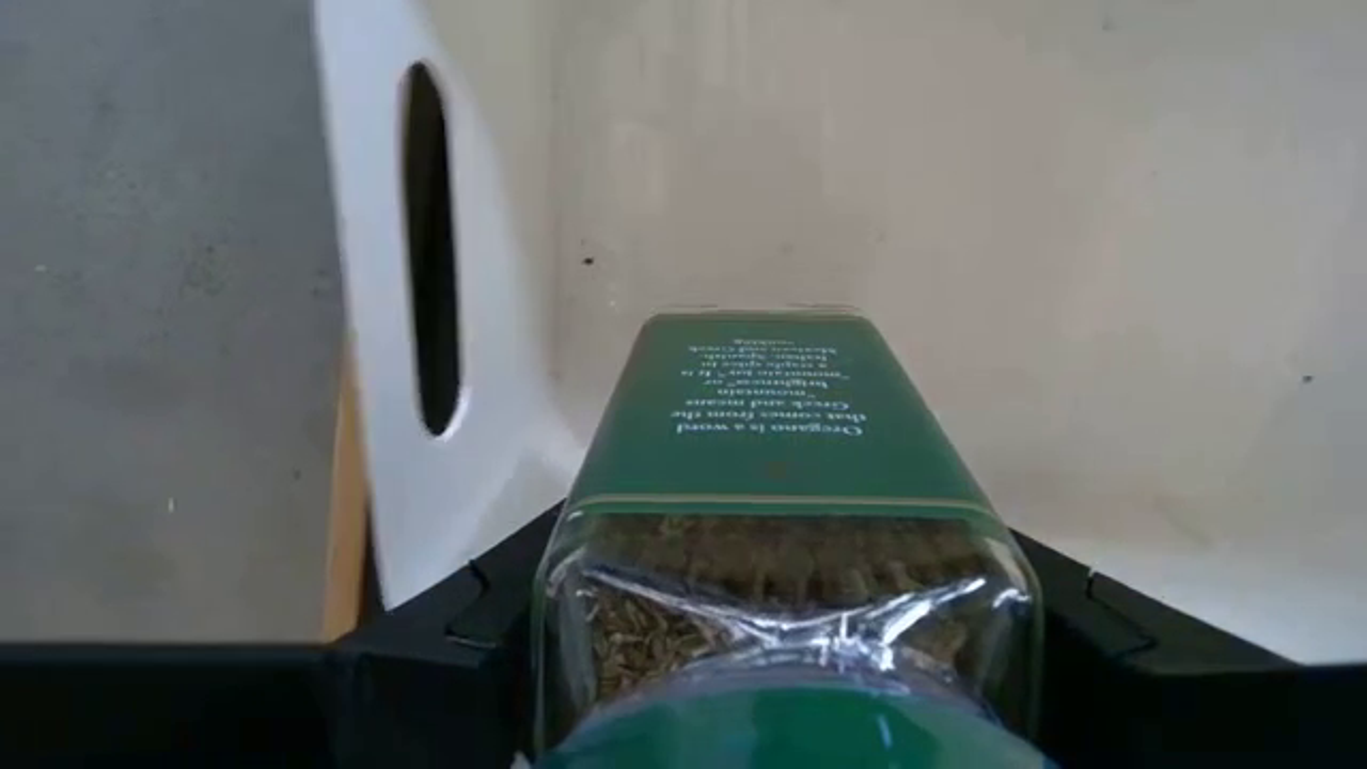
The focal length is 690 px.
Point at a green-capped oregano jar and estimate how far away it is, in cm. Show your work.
Pixel: (784, 547)
Edge pixels: (553, 534), (995, 518)
Size in pixels = √((995 - 553)² + (534 - 518)²) = 442 px
Real size ≈ 4.4 cm
Distance from the camera = focal length · real size / size in pixels = 690 · 4.4 / 442 = 6.9 cm
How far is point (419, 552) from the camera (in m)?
0.120
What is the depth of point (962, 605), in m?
0.061
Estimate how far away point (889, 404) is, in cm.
9.4
